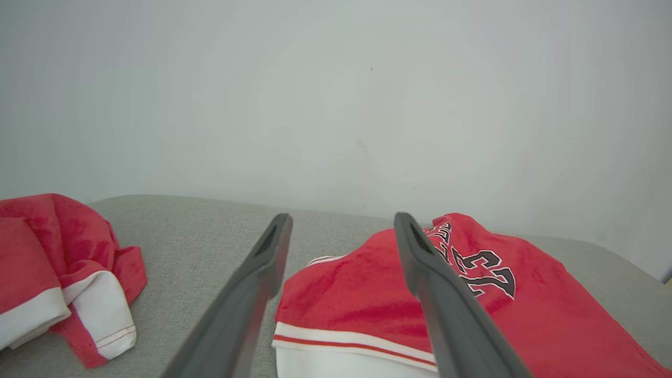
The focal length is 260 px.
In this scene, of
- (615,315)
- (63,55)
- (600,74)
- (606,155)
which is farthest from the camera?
(606,155)

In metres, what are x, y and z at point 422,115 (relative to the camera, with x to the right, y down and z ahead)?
(0.193, -0.146, 0.570)

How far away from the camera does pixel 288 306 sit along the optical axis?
205mm

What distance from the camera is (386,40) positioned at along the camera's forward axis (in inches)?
19.64

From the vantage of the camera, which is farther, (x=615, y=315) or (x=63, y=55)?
(x=63, y=55)

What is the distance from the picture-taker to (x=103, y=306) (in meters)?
0.18

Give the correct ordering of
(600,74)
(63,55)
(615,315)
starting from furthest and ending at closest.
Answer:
(600,74) → (63,55) → (615,315)

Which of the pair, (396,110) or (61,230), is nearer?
(61,230)

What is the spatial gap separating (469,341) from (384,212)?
0.62m

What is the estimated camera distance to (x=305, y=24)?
47.3 centimetres

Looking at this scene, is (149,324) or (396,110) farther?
(396,110)

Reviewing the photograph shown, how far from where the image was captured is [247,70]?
1.622ft

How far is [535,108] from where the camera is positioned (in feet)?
1.94

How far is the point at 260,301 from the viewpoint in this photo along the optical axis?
0.07 meters

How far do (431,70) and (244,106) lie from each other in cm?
39.1

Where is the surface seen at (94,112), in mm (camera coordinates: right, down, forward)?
(-476, -139, 495)

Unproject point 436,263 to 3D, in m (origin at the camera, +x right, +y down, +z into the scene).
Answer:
(0.029, 0.024, 0.075)

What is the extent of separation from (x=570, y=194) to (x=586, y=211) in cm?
11.1

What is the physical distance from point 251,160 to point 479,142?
20.80 inches

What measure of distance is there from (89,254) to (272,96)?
394 mm

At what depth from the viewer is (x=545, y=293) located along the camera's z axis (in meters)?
0.31

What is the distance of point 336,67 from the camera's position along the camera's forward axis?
510 mm
